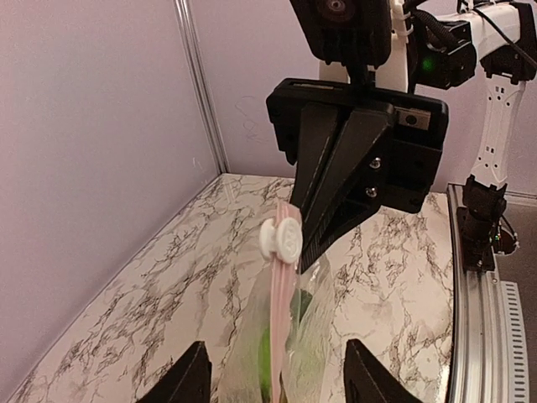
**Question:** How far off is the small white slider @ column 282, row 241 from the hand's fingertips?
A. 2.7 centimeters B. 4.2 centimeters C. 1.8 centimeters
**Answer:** B

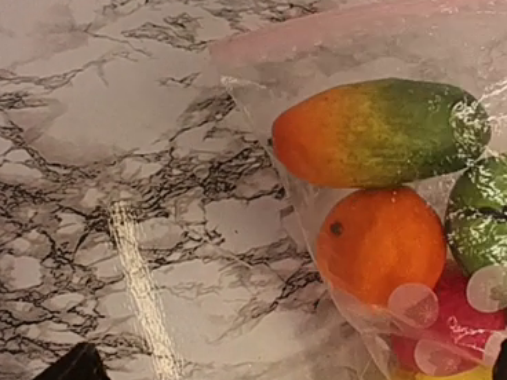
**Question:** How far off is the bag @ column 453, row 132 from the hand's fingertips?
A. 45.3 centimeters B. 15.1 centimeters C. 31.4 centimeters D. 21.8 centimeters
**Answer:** B

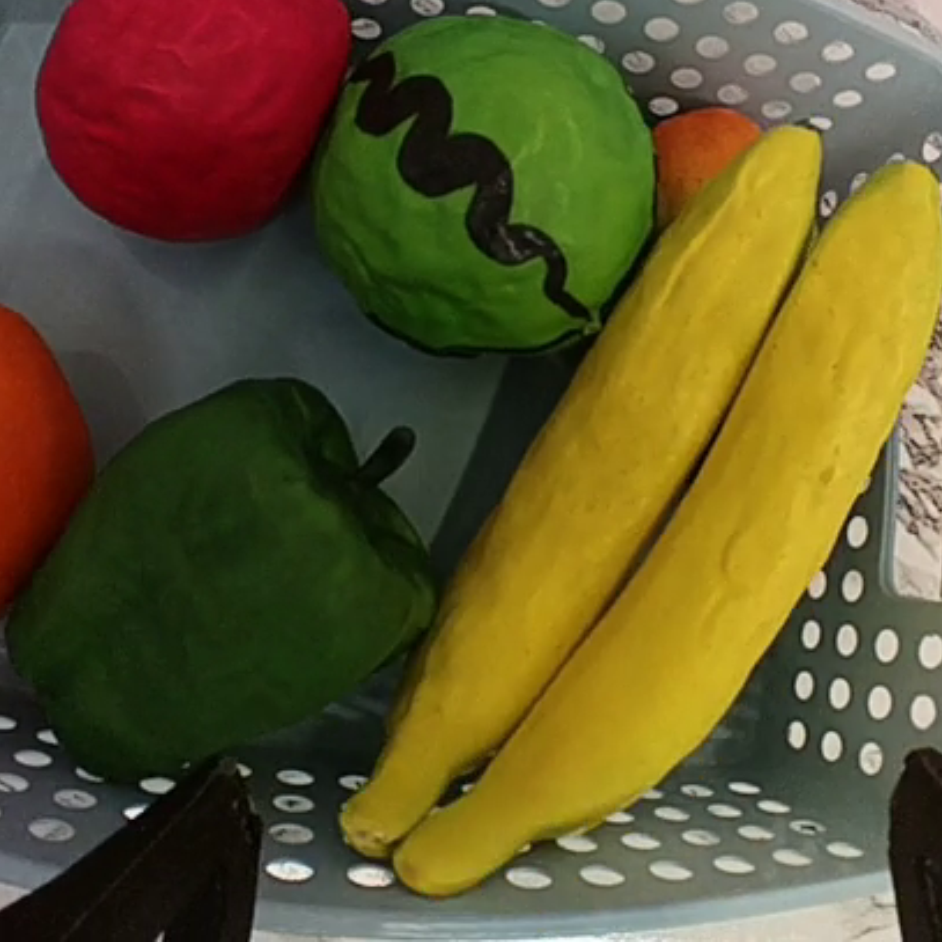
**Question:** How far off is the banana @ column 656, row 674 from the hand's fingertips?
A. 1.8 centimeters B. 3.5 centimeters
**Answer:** B

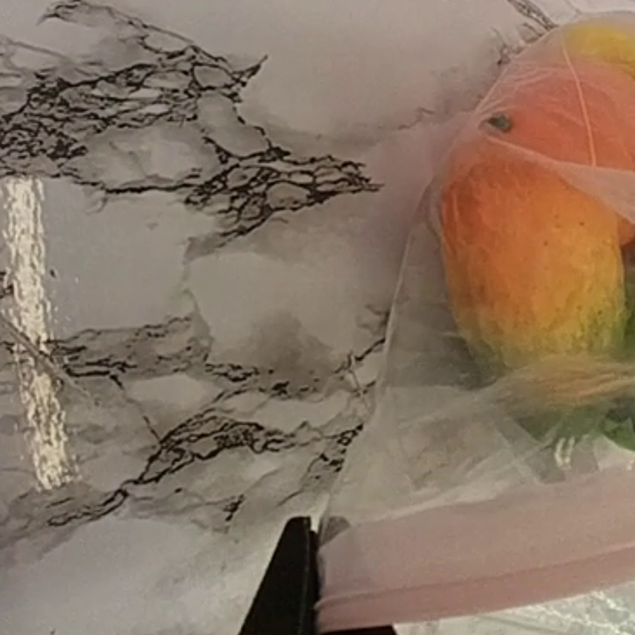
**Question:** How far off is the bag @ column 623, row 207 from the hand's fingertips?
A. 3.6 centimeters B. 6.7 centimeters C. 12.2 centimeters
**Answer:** C

